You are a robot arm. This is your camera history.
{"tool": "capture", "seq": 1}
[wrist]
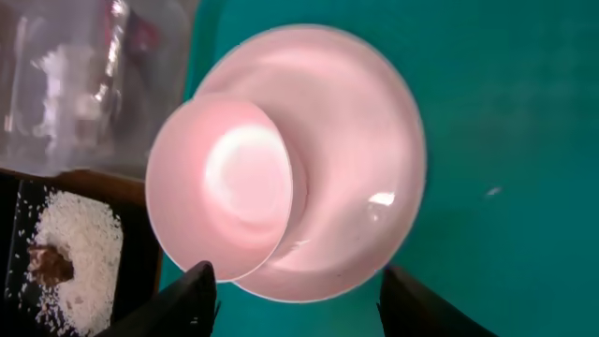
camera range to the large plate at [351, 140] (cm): 19.8
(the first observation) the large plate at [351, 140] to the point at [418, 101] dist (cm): 4.9
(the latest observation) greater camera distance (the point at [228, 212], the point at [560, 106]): point at [228, 212]
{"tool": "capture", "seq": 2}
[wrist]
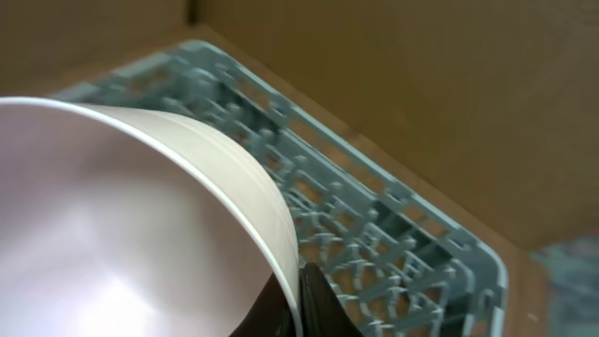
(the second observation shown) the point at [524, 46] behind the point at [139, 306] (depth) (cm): 22.3
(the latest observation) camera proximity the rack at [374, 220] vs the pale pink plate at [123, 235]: pale pink plate
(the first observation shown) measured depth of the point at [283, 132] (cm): 22.2
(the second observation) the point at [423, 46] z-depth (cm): 42.1
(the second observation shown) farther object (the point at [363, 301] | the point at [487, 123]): point at [487, 123]
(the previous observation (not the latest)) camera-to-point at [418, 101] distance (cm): 19.2
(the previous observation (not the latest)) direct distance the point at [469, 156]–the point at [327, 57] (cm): 10.8
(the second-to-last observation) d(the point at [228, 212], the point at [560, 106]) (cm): 22.3
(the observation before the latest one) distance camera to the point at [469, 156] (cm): 17.9
